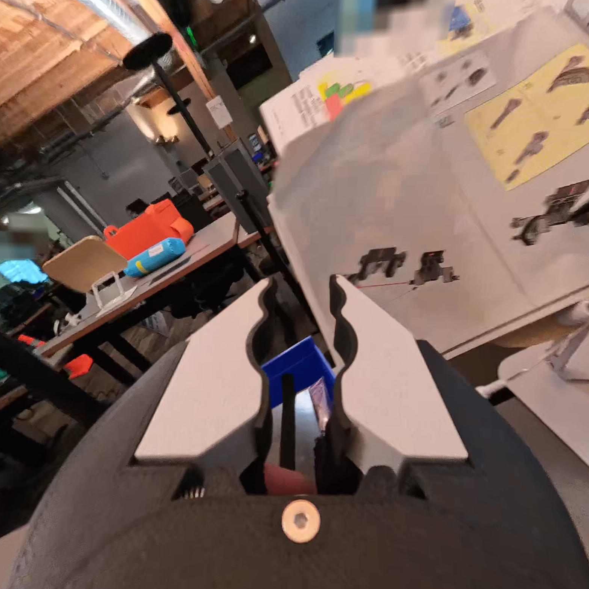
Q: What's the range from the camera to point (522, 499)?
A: roughly 5.2 centimetres
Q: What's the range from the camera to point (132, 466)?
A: roughly 6.0 centimetres
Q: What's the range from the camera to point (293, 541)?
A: roughly 4.5 centimetres
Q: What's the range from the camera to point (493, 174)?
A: roughly 22.0 centimetres
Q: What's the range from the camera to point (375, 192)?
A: roughly 25.6 centimetres
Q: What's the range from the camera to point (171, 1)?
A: roughly 493.3 centimetres
